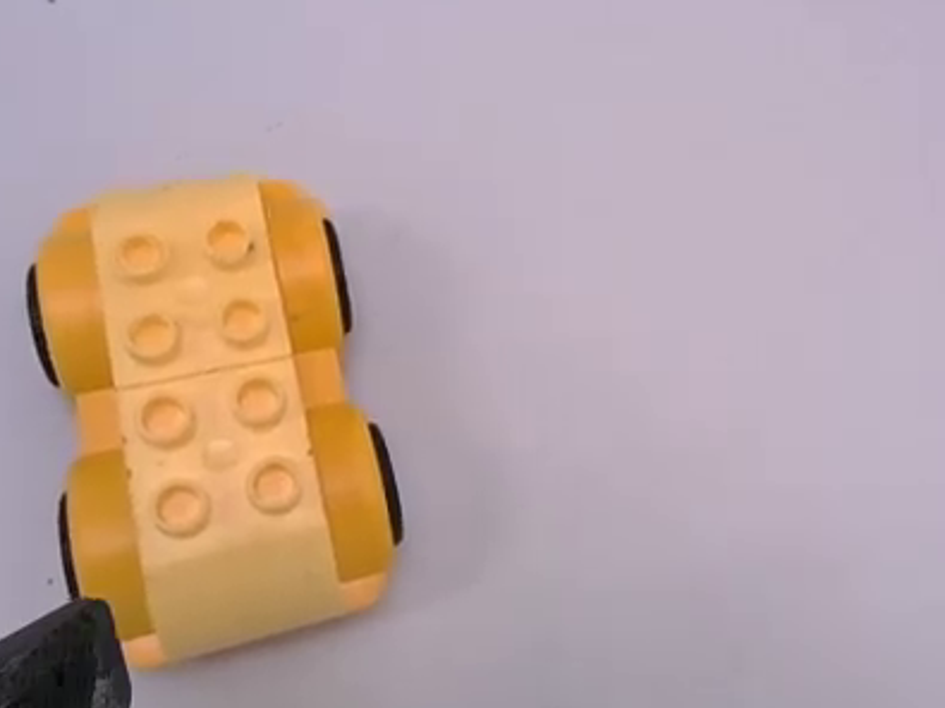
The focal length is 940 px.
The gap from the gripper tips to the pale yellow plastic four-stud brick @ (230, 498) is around 9.3 centimetres.
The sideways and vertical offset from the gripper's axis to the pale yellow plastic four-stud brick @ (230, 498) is 6.2 centimetres to the left and 3.0 centimetres down.
